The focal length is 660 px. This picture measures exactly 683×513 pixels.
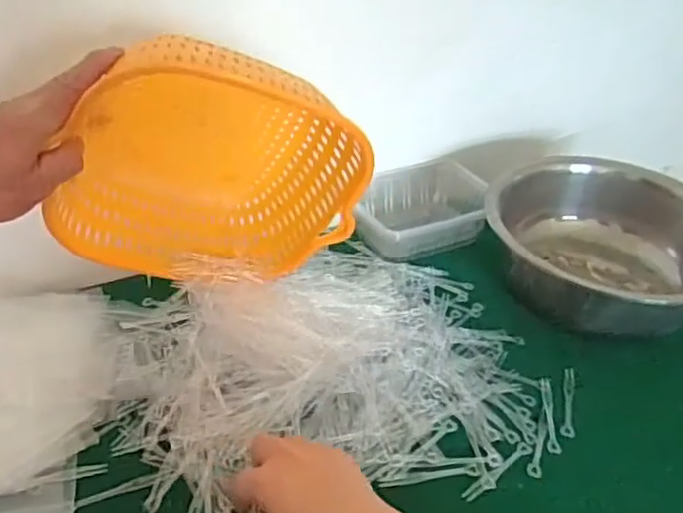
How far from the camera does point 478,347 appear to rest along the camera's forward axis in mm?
657

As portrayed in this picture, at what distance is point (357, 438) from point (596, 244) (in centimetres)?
43.2

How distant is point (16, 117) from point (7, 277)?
29.4cm

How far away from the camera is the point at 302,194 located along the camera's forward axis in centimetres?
59.1

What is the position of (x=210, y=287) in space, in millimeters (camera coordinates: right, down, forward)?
(-115, 28, 580)

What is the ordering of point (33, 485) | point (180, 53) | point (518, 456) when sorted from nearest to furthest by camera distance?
1. point (180, 53)
2. point (33, 485)
3. point (518, 456)

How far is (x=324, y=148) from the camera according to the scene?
0.561 m

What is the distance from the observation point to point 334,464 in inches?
17.18

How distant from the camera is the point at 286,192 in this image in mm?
609

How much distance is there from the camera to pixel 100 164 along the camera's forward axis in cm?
55.4

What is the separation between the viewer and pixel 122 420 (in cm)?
56.0

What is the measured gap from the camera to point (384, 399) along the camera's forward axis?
0.586 meters

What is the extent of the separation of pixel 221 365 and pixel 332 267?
21.1cm

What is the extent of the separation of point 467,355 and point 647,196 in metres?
0.284

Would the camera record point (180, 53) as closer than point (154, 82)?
Yes

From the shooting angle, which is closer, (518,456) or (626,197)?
(518,456)

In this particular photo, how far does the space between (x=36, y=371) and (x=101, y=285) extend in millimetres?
147

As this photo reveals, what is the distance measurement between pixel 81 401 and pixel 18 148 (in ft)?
0.763

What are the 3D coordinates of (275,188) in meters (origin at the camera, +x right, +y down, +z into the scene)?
(-0.061, -0.064, 0.613)

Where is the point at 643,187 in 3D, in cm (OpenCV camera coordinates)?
(33.3, -7.7, 73.4)

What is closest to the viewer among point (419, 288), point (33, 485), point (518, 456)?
point (33, 485)

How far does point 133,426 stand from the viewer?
0.557 meters

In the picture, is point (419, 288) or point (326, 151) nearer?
point (326, 151)
